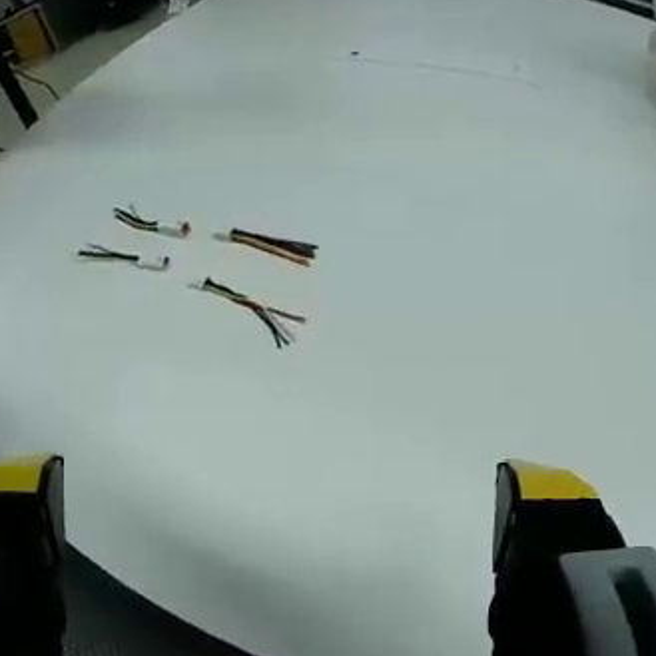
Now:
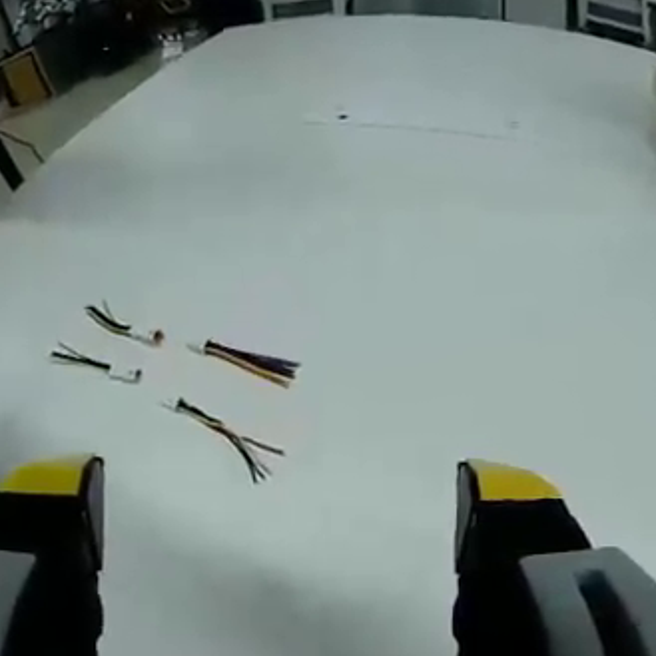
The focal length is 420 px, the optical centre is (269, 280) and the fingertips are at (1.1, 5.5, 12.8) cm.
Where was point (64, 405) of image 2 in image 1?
[92, 296]
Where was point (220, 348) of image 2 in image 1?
[245, 234]
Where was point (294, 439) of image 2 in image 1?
[315, 311]
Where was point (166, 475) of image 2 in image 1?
[193, 347]
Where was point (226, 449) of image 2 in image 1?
[251, 319]
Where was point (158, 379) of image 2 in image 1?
[185, 265]
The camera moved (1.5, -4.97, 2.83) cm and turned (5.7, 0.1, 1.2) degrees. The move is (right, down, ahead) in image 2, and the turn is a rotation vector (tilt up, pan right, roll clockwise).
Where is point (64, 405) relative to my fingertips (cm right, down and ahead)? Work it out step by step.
Match in image 1: (92, 296)
Lens distortion: too large to triangulate
Estimated depth ≈ 28.6 cm
Right of the camera ≈ -15.8 cm
Down from the camera ≈ 9.7 cm
Offset = (right, down, depth) - fingertips = (-15.8, 9.7, 28.6) - (1.1, 5.5, 12.8) = (-16.9, 4.2, 15.8) cm
Is that point where the fingertips would close? no
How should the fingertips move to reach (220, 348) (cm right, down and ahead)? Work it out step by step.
Match in image 1: (245, 234)
Lens distortion: small
Without the rotation = (245, 234) rotated by (-5.7, -0.1, -1.2) degrees = (244, 276)
Parallax in y = 276 - 348 = -72 px
Pixels from centre = 276 - 280 = -4 px
Depth = (focal length * move down - pixels from centre * move ahead) / parallax = (420 * (-4.97) - (-4) * 2.83) / (-72) = (-2087.4 - (-11.32)) / (-72) = -2076.08 / (-72) = 28.8 cm
Right of the camera = (x - centre x) * depth / focal length = (220 - 269) * 28.8 / 420 = -3.4 cm
Down from the camera = (y - centre y) * depth / focal length = (348 - 280) * 28.8 / 420 = 4.7 cm
Offset = (right, down, depth) - fingertips = (-3.4, 4.7, 28.8) - (1.1, 5.5, 12.8) = (-4.5, -0.8, 16.0) cm
Is that point where the fingertips would close? no
